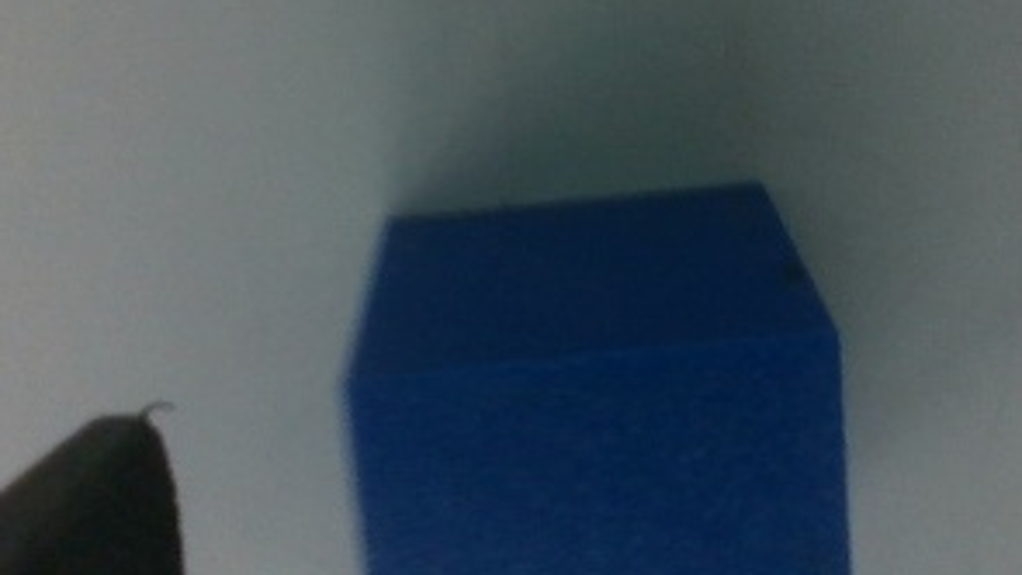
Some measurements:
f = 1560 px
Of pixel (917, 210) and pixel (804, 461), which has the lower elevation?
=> pixel (917, 210)
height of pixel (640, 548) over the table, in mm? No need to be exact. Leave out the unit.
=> 55
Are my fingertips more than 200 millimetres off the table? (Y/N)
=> N
